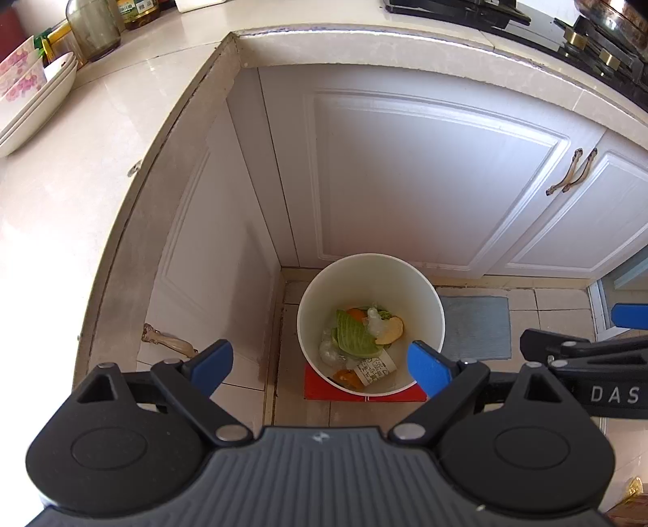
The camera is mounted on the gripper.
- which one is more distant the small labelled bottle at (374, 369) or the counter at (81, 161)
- the small labelled bottle
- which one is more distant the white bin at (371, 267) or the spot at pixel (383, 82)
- the white bin at (371, 267)
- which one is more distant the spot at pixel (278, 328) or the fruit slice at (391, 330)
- the spot at pixel (278, 328)
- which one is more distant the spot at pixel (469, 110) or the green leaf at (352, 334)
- the green leaf at (352, 334)
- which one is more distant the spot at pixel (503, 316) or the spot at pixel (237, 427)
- the spot at pixel (503, 316)
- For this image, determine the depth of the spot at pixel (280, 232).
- 747 millimetres
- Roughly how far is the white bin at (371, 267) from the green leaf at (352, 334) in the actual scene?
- 203 millimetres
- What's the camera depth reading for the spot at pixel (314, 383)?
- 718 millimetres
